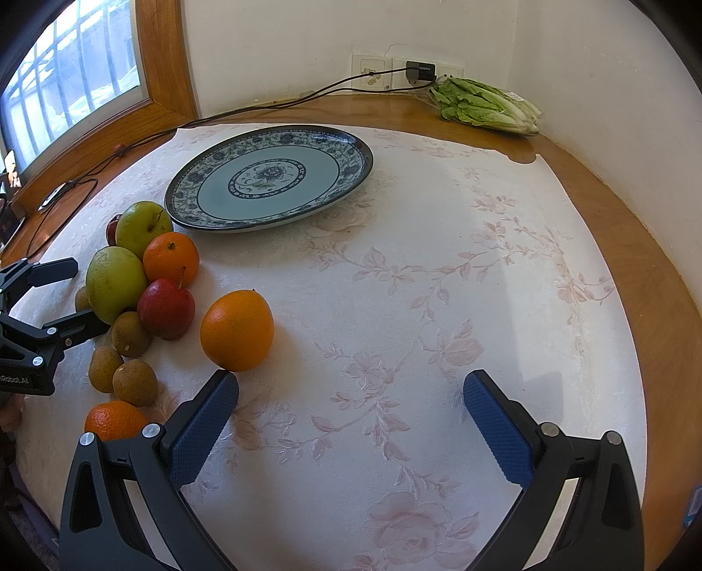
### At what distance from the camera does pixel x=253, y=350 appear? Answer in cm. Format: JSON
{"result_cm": 10.4}

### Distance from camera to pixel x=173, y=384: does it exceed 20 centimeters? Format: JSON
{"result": false}

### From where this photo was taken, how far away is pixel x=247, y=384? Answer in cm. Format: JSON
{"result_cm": 11.1}

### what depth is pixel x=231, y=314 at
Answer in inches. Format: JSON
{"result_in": 4.0}

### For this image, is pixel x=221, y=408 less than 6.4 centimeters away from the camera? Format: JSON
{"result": false}

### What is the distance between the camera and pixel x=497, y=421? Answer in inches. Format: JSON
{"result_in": 2.9}

